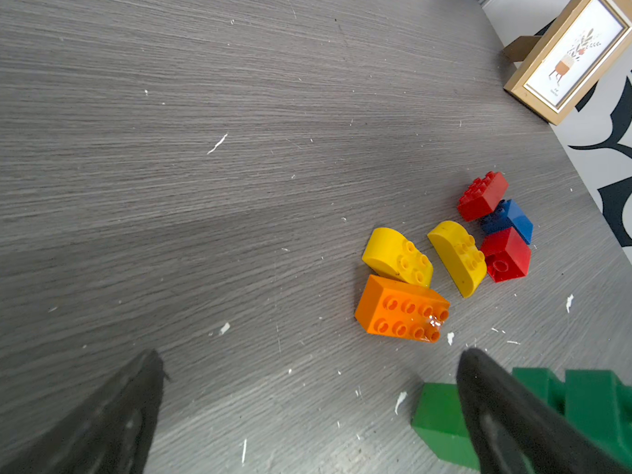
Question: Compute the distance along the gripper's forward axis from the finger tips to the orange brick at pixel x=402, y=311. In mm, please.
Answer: 92 millimeters.

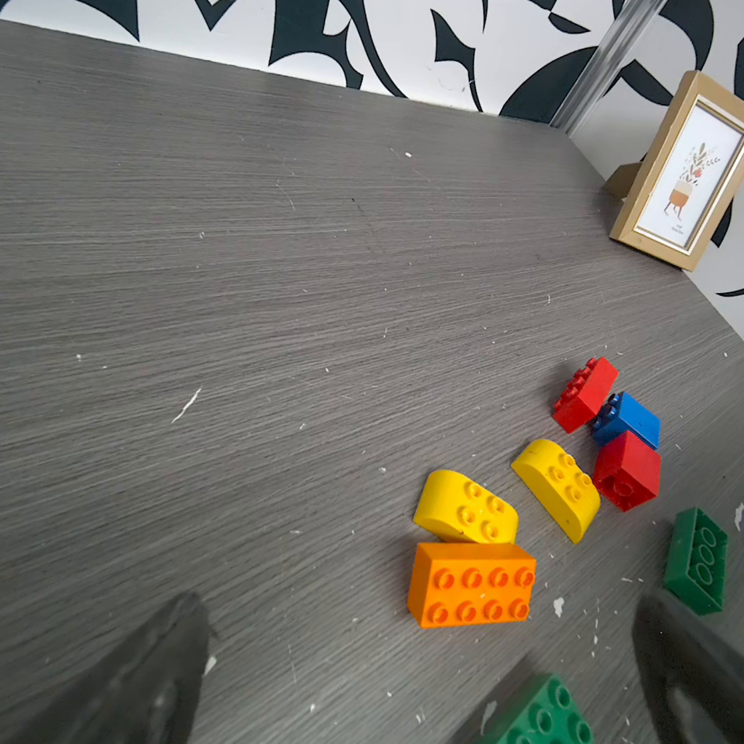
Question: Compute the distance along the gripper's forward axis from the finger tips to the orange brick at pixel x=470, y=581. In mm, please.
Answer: 90 millimeters.

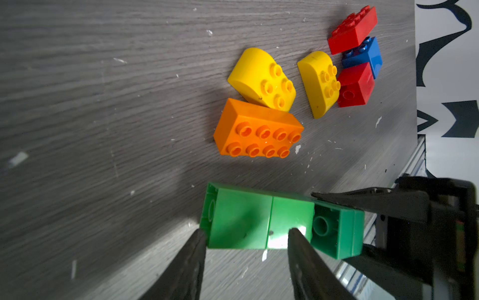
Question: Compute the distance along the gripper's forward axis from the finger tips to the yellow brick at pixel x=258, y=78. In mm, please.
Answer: 68 millimeters.

